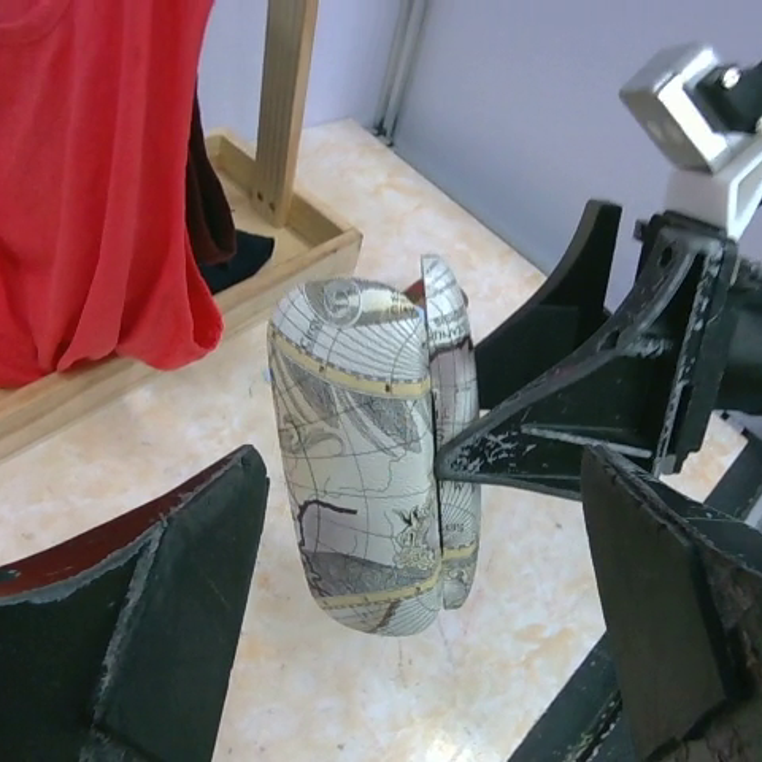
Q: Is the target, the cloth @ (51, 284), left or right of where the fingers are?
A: left
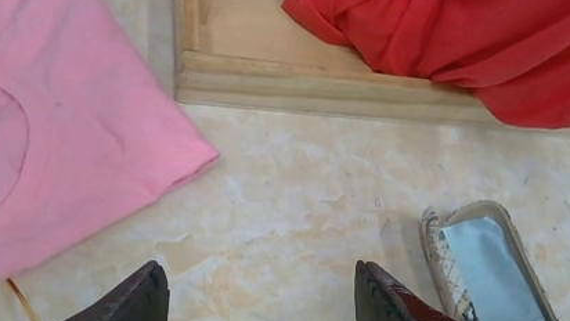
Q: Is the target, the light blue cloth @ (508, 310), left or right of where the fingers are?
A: right
